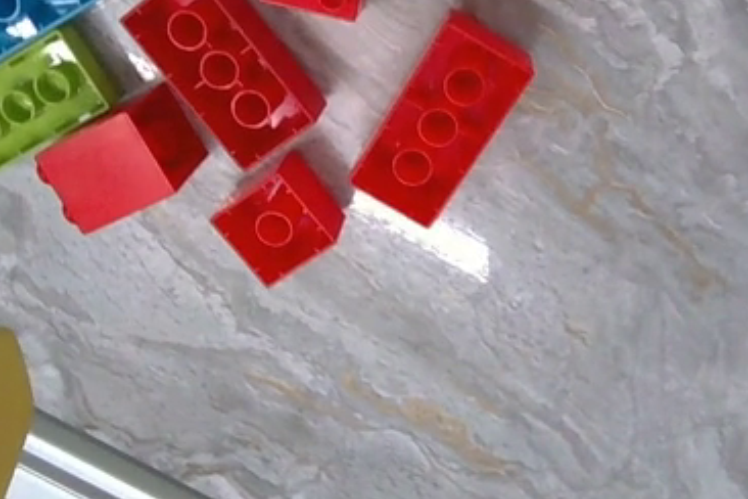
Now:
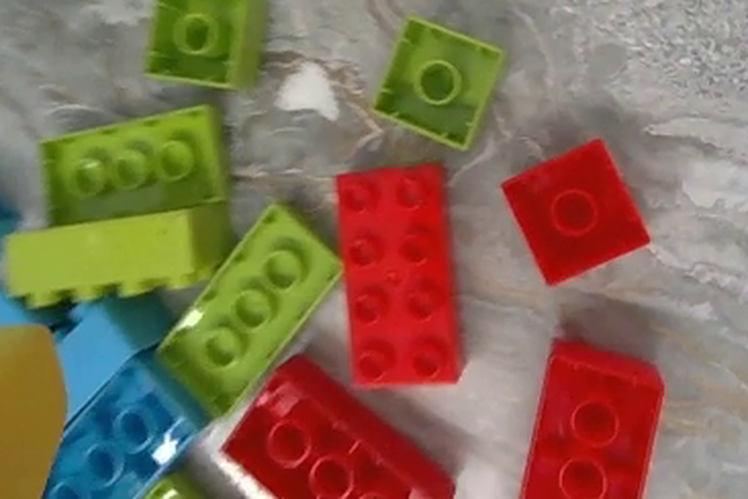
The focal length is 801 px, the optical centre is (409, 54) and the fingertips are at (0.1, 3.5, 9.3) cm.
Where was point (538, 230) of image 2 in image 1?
out of view
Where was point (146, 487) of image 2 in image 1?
[40, 32]
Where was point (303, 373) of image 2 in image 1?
out of view
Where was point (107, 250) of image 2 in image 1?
out of view
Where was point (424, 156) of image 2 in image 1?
out of view
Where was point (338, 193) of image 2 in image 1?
out of view
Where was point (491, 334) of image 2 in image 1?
out of view
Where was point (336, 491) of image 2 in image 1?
[221, 80]
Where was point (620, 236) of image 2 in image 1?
out of view
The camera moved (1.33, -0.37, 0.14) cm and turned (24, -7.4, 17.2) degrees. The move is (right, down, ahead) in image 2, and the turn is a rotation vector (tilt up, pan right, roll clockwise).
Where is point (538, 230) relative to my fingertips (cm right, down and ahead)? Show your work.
In image 1: out of view, so can't triangulate
Depth ~ 22.7 cm
Right of the camera = (x - centre x) * depth / focal length = (538 - 409) * 22.7 / 801 = 3.7 cm
Down from the camera = (y - centre y) * depth / focal length = (230 - 54) * 22.7 / 801 = 5.0 cm
Offset = (right, down, depth) - fingertips = (3.7, 5.0, 22.7) - (0.1, 3.5, 9.3) = (3.6, 1.5, 13.4) cm
If I closed now, would that point be between the fingertips? no
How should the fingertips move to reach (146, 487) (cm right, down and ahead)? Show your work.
In image 1: (40, 32)
Lens distortion: small
Without the rotation = (40, 32) rotated by (-24, 7.4, -17.2) degrees = (190, 478)
Disparity in x = 190 - 146 = 44 px
Pixels from centre = 190 - 409 = -219 px
Depth = (focal length * move right - pixels from centre * move ahead) / disparity = (801 * 1.33 - (-219) * 0.14) / 44 = (1065.33 - (-30.66)) / 44 = 1095.99 / 44 = 24.9 cm
Right of the camera ~ -8.3 cm
Down from the camera ~ 13.6 cm
Offset = (right, down, depth) - fingertips = (-8.3, 13.6, 24.9) - (0.1, 3.5, 9.3) = (-8.4, 10.1, 15.6) cm
If I closed now, would that point be between the fingertips? no
